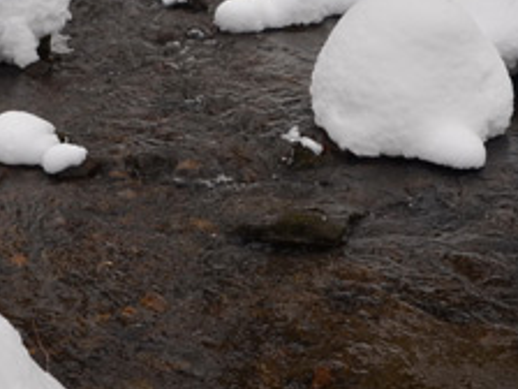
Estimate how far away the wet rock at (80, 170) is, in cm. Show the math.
Edge pixels: (56, 181), (103, 160)
Real size ≈ 32.6 cm
Size in pixels = √((103 − 56)² + (181 − 160)²) = 51 px
Focal length ≈ 910 px
Depth = focal length × real size ÷ size in pixels = 910 × 32.6 ÷ 51 = 581.7 cm
